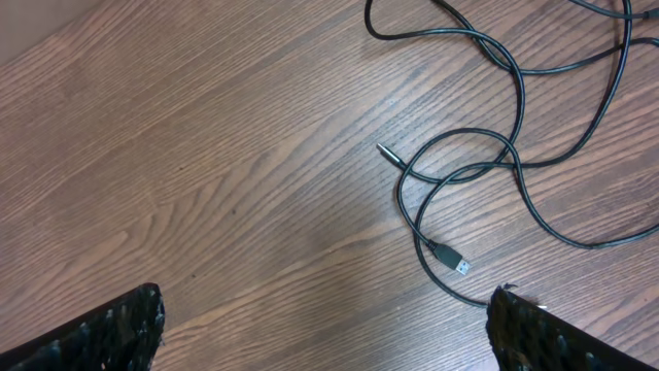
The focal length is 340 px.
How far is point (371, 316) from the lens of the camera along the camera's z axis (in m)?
0.337

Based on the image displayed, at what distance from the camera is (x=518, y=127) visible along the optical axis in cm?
32.1

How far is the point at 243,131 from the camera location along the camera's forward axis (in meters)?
0.362

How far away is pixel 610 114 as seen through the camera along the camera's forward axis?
312 millimetres

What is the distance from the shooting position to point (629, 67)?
31.1 centimetres

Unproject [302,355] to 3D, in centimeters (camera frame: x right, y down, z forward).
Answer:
(-2.9, 17.5, 34.5)

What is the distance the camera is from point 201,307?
1.187ft

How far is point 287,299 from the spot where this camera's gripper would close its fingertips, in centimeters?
27.1

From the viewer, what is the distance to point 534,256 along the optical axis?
31.7 cm

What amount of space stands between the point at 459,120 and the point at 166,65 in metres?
0.327

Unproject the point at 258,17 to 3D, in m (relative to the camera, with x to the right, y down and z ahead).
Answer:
(-0.078, -0.185, 0.365)

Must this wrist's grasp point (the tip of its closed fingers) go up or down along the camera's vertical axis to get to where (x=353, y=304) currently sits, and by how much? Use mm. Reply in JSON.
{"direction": "down", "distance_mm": 86}

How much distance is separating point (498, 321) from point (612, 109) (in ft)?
1.083

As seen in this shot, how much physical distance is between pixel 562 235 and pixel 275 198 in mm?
283

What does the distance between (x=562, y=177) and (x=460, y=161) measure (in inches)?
3.74

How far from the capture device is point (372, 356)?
33.5 centimetres

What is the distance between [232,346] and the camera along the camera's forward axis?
35.6 centimetres

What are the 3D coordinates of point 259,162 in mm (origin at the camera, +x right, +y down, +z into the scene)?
(-75, -26, 358)

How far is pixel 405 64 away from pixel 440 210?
5.99 inches

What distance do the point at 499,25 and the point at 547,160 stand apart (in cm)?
14.1

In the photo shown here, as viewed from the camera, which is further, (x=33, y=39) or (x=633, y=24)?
(x=33, y=39)

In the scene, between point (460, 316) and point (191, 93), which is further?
point (191, 93)

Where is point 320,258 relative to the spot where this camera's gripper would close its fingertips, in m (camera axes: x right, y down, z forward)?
(-0.009, 0.040, 0.250)

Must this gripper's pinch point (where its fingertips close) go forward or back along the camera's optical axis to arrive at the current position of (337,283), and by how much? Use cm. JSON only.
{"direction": "forward", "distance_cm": 24.7}
